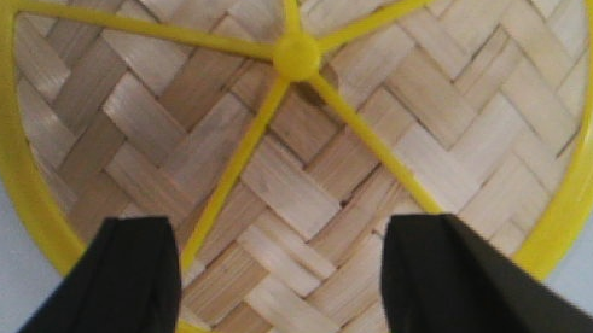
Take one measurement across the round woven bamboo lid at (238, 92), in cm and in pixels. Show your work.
True span ≈ 18.9 cm
Endpoints: (16, 92), (589, 92)
Span in the image = 589 − 16 = 573 px
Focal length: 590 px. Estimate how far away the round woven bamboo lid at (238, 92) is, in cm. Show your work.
Distance = focal length × true span ÷ span in the image = 590 × 18.9 ÷ 573 = 19.5 cm
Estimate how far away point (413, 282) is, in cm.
9.2
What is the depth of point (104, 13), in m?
0.191
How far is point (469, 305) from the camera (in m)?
0.086
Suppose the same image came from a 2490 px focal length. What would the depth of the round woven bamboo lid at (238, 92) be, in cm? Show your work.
Distance = focal length × true span ÷ span in the image = 2490 × 18.9 ÷ 573 = 82.1 cm
